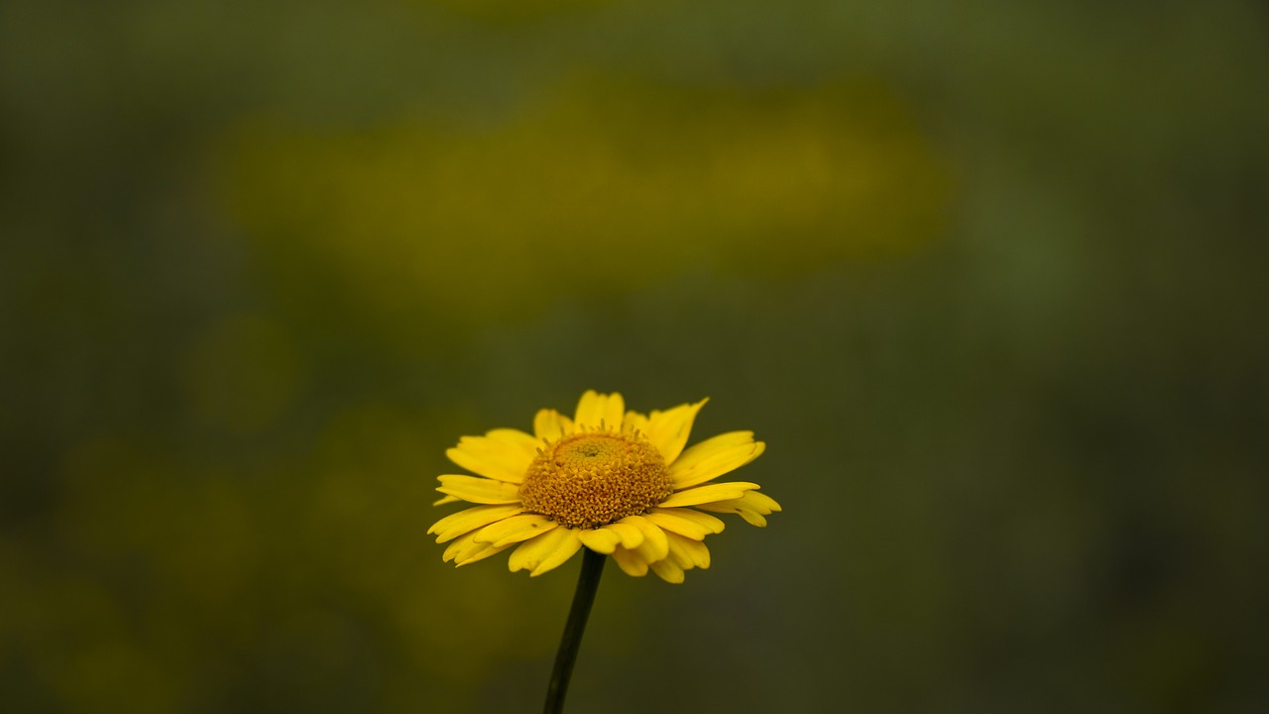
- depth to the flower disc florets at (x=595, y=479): 10.4 cm
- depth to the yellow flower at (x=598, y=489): 10.4 cm
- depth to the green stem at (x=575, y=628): 9.5 cm
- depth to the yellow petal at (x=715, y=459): 11.3 cm
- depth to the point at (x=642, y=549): 9.7 cm
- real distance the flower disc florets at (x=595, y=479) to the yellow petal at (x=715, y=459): 1.5 cm
